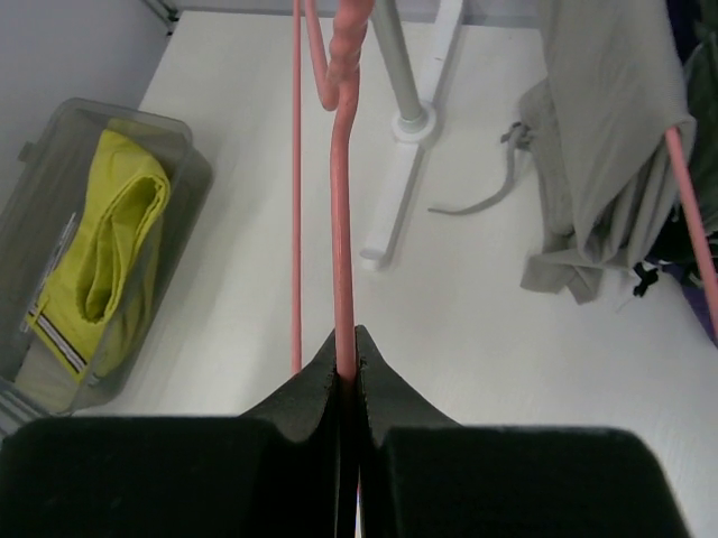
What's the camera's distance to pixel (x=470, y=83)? 53.8 centimetres
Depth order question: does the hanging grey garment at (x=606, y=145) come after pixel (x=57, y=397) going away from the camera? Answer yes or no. no
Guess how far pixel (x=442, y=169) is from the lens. 52.3 centimetres
